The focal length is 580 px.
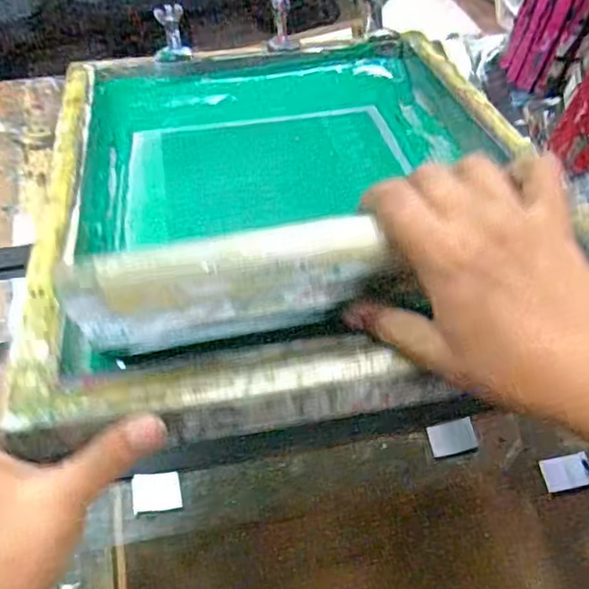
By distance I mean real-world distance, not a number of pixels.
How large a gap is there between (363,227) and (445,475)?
11.31 inches

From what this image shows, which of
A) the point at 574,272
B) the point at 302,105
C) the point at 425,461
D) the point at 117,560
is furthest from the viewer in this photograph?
the point at 302,105

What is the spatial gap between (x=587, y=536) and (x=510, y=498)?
6.4 cm

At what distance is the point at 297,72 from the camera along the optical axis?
0.68 meters

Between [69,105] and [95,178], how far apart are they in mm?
91

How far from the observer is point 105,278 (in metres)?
0.28

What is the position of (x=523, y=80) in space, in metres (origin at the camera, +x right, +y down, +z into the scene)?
(0.279, -0.259, 0.729)

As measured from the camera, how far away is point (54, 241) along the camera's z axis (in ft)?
1.35

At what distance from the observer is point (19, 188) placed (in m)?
0.64

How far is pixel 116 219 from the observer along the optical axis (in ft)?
1.66

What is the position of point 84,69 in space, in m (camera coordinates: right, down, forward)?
(-0.223, -0.237, 0.646)

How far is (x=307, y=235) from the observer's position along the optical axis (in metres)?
0.30

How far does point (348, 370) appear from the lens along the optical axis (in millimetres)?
319

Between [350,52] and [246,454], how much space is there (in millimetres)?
466

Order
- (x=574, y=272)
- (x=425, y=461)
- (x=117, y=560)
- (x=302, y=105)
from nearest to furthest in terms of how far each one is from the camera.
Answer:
1. (x=574, y=272)
2. (x=117, y=560)
3. (x=425, y=461)
4. (x=302, y=105)

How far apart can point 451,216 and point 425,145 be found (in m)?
0.33

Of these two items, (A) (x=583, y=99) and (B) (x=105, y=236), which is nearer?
(B) (x=105, y=236)

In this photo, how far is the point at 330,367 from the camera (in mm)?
319

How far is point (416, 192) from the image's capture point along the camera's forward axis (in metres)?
0.29

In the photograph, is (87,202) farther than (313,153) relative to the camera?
No

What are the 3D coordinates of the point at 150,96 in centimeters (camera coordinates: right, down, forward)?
(-15.5, -21.2, 65.3)

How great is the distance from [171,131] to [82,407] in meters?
0.39

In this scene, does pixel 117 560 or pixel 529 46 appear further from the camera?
pixel 529 46
